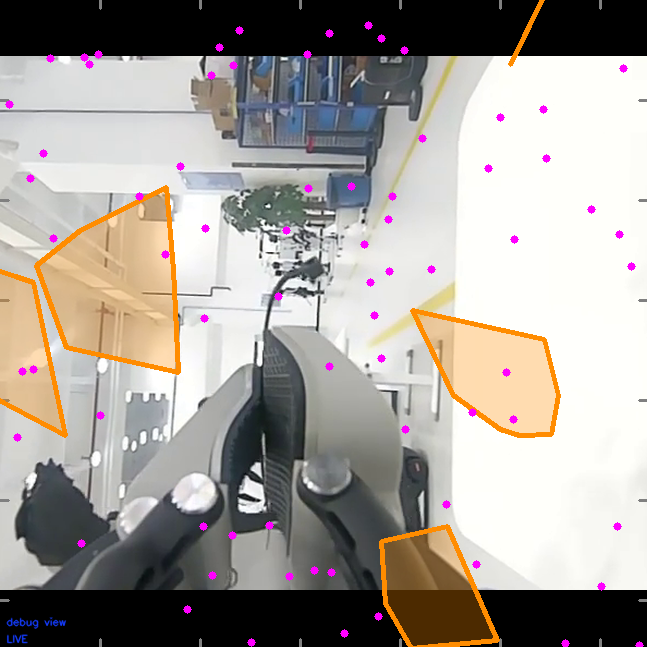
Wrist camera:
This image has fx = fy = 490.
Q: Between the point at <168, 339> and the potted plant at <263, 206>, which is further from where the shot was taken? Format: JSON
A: {"estimate": "point at <168, 339>"}
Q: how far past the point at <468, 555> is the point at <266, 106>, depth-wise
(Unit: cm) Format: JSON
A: {"estimate_cm": 251}
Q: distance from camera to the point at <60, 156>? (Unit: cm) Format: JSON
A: {"estimate_cm": 521}
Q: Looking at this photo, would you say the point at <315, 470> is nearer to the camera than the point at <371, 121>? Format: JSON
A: {"estimate": true}
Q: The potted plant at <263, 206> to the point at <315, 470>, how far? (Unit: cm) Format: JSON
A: {"estimate_cm": 628}
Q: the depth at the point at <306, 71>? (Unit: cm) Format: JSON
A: {"estimate_cm": 476}
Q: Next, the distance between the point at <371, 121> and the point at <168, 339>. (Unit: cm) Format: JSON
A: {"estimate_cm": 495}
